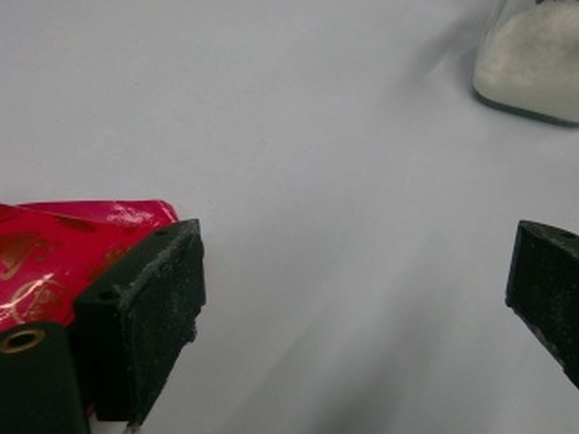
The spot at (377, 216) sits 17.2 centimeters from the camera.
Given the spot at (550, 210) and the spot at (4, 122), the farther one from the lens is the spot at (4, 122).
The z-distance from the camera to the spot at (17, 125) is 21.0 centimeters.
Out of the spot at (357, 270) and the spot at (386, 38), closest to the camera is the spot at (357, 270).
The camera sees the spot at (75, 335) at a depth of 6.8 centimeters.
